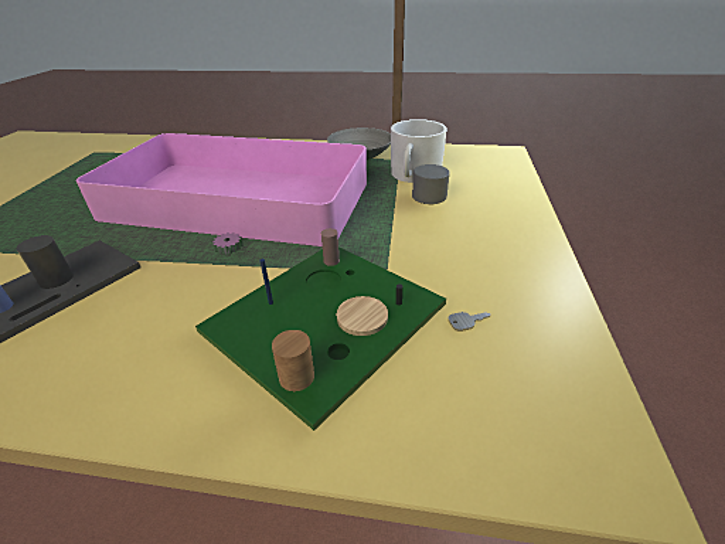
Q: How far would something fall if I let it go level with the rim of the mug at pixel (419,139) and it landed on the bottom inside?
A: 7.3 cm.
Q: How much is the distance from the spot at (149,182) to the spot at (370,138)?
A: 44.0 cm.
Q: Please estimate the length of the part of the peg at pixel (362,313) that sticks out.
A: 0.6 cm.
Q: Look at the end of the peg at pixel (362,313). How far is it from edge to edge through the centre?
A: 5.5 cm.
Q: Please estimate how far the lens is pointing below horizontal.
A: 37 degrees.
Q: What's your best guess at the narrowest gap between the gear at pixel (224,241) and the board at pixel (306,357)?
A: 9.7 cm.
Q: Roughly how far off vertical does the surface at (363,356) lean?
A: 90 degrees.
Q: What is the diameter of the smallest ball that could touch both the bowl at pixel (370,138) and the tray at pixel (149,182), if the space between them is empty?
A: 5.4 cm.
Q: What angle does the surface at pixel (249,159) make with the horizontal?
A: 90 degrees.
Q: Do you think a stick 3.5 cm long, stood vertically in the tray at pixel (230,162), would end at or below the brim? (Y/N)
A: Y.
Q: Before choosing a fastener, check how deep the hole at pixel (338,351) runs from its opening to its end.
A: 0.8 cm.
